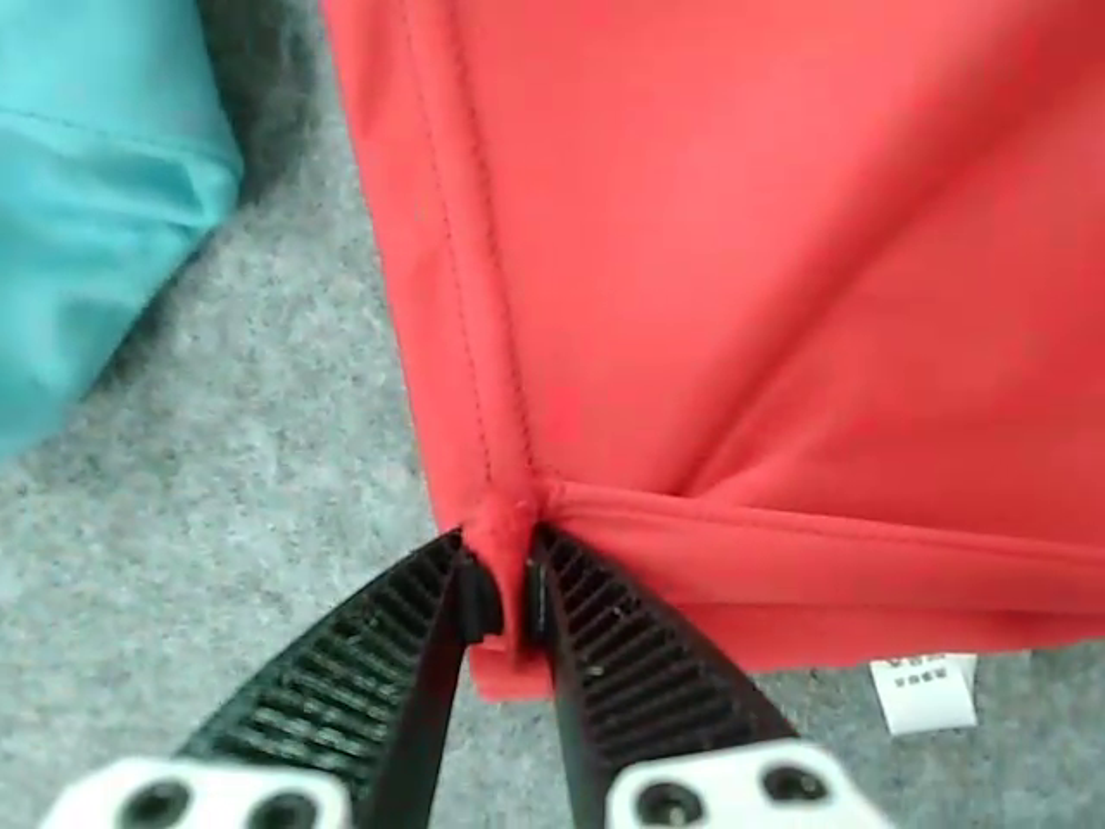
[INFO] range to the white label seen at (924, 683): 0.13 m.
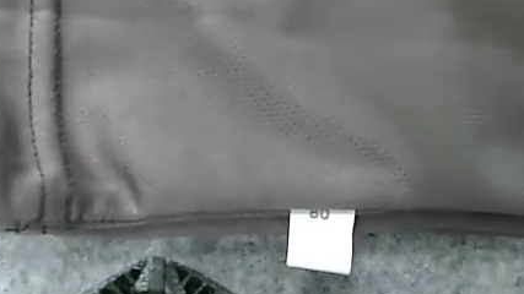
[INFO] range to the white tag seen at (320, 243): 0.13 m.
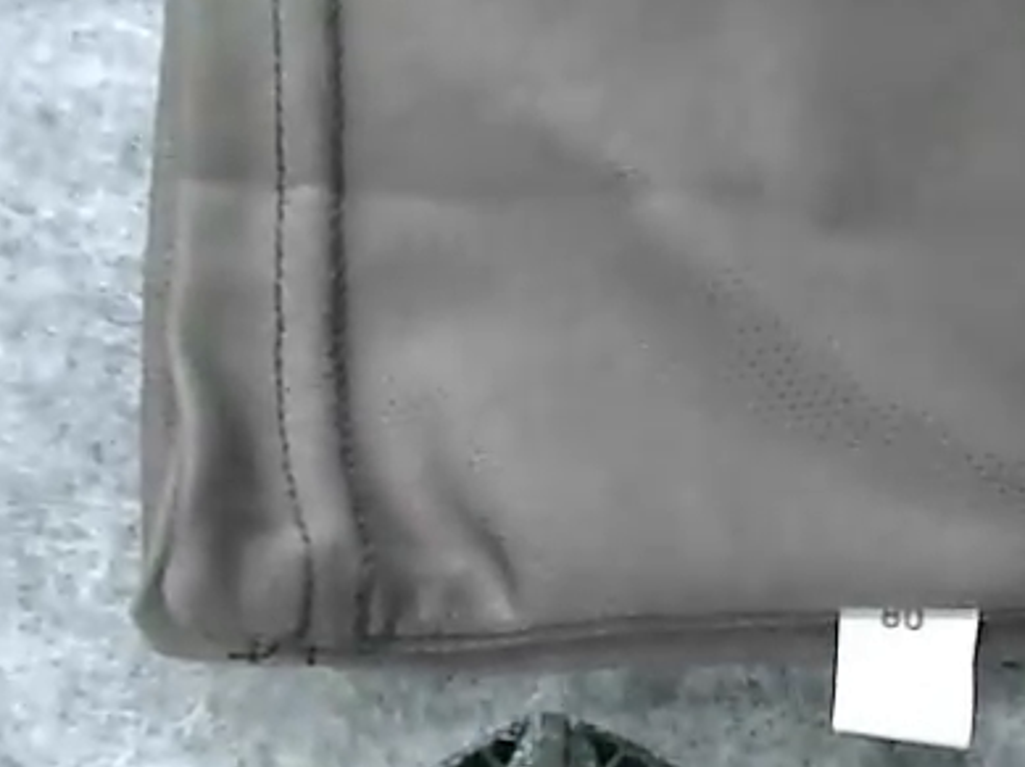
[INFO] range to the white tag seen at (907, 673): 0.13 m.
